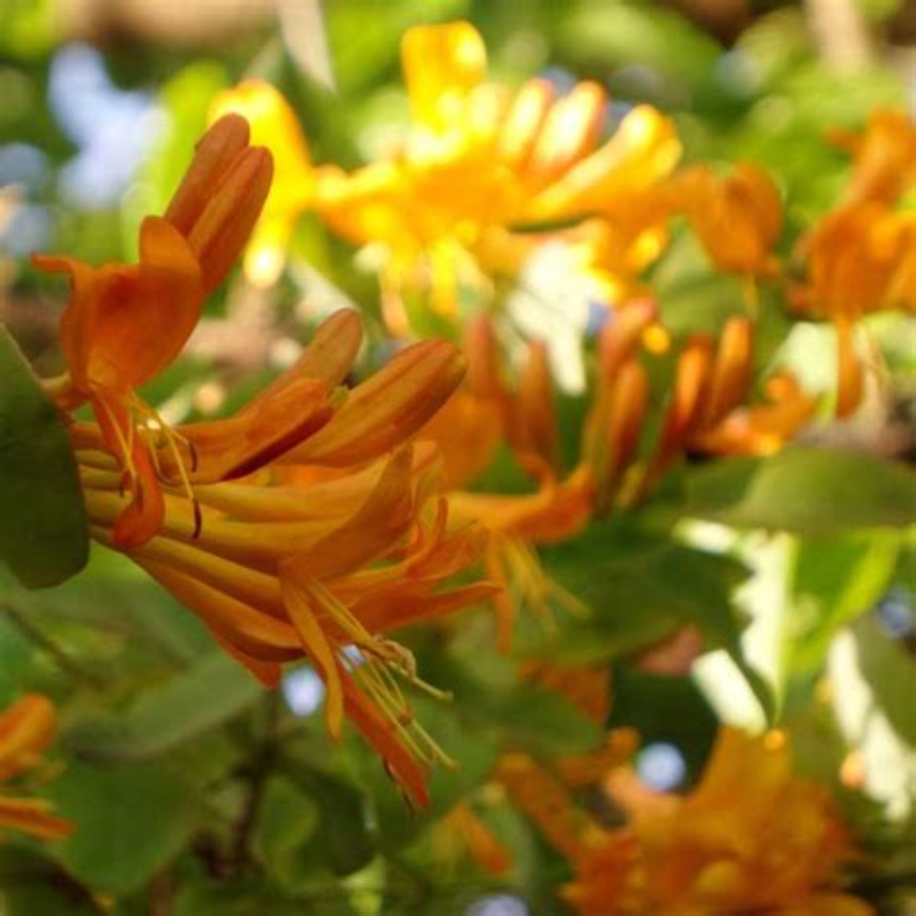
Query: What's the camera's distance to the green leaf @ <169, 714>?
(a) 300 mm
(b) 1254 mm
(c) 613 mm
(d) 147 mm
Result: (a)
